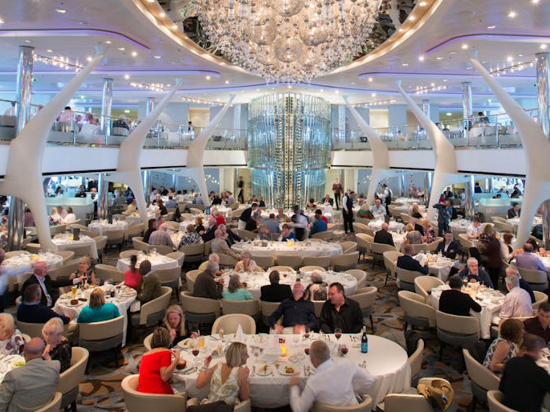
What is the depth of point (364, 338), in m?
4.605
